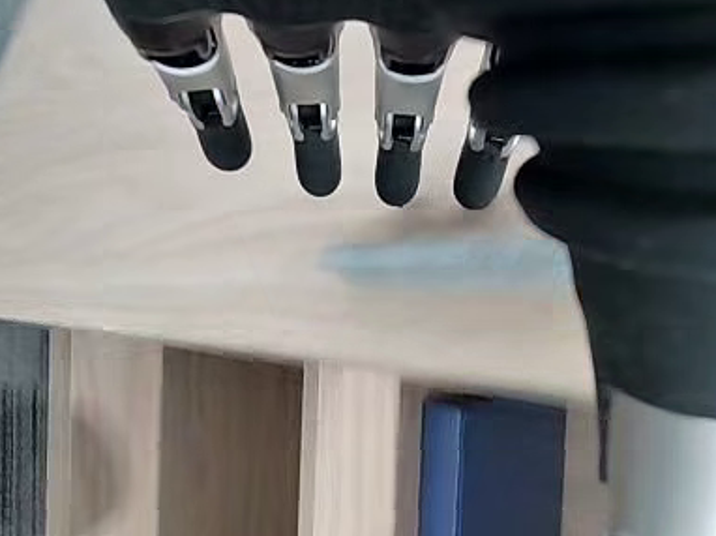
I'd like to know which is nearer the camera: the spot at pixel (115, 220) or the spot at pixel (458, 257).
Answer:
spot at pixel (458, 257)
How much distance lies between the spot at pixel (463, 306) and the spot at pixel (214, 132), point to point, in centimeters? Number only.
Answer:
8.7
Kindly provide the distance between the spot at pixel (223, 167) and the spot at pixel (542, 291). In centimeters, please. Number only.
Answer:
9.7
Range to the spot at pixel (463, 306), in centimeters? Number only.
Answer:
17.7
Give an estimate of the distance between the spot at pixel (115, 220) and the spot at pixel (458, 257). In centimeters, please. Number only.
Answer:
21.7
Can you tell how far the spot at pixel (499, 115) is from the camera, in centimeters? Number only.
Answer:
6.4
